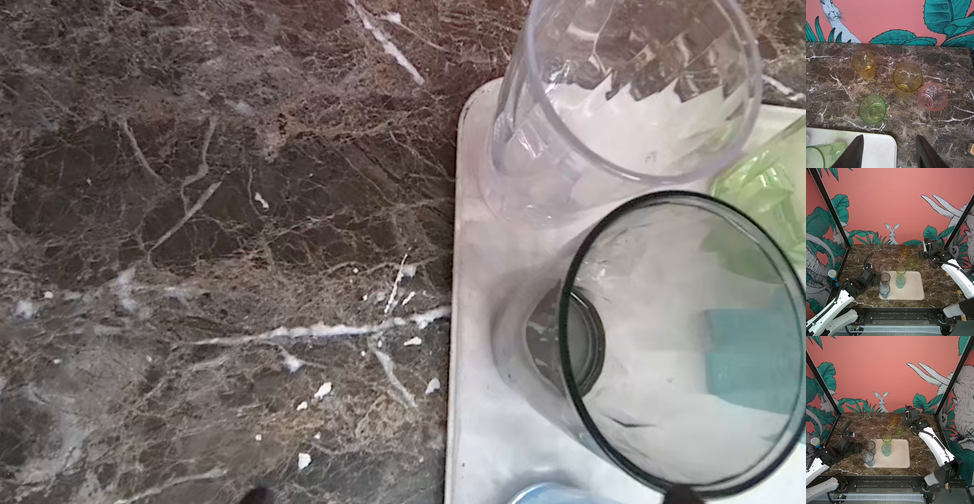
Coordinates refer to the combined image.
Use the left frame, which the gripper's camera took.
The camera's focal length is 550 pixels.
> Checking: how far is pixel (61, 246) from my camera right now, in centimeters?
It's roughly 29.3 centimeters from the lens.
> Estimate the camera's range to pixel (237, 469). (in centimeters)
Estimated at 28.3 centimeters.
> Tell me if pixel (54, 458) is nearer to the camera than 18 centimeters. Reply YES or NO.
NO.
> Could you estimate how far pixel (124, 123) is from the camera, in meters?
Maybe 0.304 meters.
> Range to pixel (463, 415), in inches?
The camera is 11.4 inches from pixel (463, 415).
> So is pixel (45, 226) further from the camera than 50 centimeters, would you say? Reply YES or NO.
NO.
